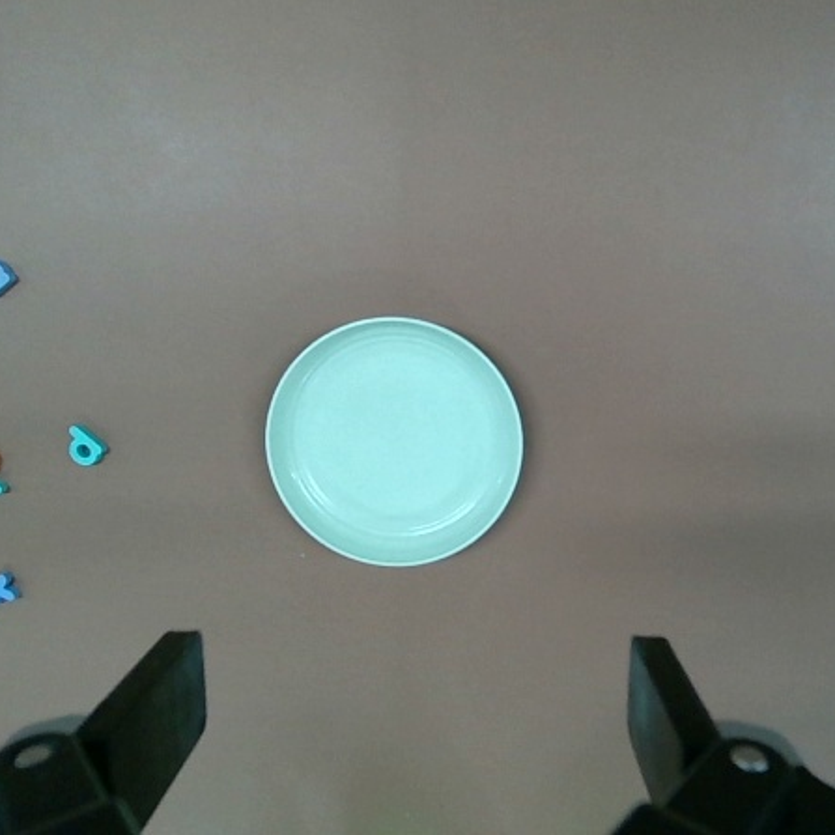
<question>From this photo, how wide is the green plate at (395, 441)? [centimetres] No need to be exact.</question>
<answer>20 cm</answer>
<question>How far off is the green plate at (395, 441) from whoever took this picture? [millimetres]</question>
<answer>579 mm</answer>
